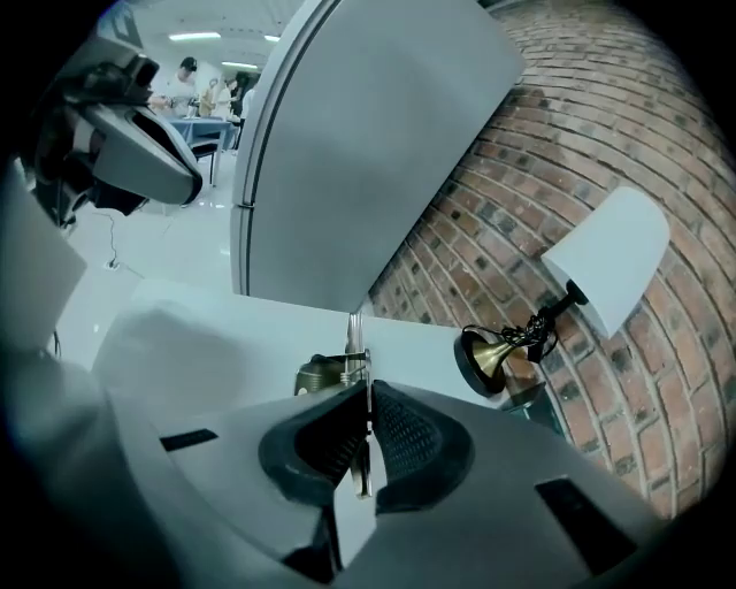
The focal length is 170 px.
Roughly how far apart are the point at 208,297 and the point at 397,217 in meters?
0.527

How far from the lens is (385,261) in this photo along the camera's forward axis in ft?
2.187

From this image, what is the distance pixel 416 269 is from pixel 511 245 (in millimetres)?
329

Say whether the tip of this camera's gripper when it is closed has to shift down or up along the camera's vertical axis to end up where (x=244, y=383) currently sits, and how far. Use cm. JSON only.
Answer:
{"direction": "down", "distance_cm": 2.6}

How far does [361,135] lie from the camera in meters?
0.332

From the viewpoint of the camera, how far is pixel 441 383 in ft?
0.740

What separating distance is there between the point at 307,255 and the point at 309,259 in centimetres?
1.6

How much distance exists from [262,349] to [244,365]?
0.078 feet

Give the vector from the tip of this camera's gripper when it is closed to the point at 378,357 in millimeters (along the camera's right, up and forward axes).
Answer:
(17, -27, 105)

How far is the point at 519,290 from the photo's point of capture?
12.31 inches

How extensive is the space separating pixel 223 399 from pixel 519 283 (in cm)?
50.7

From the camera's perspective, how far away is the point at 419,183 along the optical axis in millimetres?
455

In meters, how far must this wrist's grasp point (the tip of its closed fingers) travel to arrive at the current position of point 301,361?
0.086

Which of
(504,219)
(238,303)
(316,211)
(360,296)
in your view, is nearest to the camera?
(238,303)

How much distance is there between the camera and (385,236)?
578 millimetres

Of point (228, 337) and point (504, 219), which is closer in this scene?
point (228, 337)

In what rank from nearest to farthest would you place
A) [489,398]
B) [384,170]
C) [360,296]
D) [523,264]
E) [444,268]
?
[489,398], [523,264], [384,170], [444,268], [360,296]

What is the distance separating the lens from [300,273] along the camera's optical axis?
24.15 inches

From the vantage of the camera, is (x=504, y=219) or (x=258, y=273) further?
(x=258, y=273)

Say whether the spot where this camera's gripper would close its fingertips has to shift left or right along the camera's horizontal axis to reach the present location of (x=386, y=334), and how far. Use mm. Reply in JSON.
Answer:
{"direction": "right", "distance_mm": 30}

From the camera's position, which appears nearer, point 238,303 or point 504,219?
point 238,303

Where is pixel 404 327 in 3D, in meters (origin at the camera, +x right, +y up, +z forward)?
(0.052, -0.054, 0.269)

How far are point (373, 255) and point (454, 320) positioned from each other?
358mm

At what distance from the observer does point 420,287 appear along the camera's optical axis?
0.592m

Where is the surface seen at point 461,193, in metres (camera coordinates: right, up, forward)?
(0.295, 0.324, 0.482)

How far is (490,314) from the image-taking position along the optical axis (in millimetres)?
364

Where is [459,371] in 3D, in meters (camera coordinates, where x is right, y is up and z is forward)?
(0.149, -0.131, 0.260)
